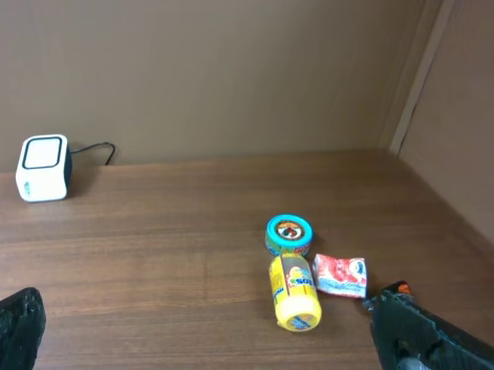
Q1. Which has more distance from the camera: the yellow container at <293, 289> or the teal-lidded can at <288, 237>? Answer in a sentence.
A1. Between the teal-lidded can at <288, 237> and the yellow container at <293, 289>, the greater distance from the camera belongs to the teal-lidded can.

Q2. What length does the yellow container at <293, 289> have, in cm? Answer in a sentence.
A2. The estimate for the length of the yellow container at <293, 289> is 9.8 cm.

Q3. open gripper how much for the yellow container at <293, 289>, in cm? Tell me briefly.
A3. Measured across, the yellow container at <293, 289> comes to 5.3 cm.

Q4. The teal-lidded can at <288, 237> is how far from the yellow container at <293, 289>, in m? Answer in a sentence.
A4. The real-world distance between the yellow container at <293, 289> and the teal-lidded can at <288, 237> is approximately 0.122 m.

